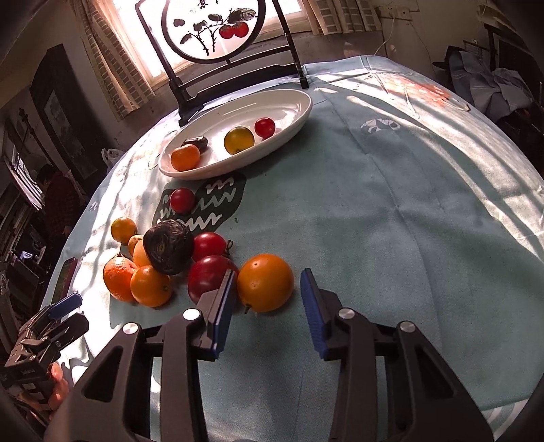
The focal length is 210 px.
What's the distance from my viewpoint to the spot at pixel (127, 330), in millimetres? Roughly 60 mm.
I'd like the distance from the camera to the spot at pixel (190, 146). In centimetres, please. 27.2 cm or so.
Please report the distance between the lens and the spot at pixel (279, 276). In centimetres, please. About 12.1 cm from the camera.
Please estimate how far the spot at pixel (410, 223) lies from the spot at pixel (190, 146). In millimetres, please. They're about 283 mm apart.
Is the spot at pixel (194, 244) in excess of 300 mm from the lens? No
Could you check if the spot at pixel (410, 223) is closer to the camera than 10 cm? No
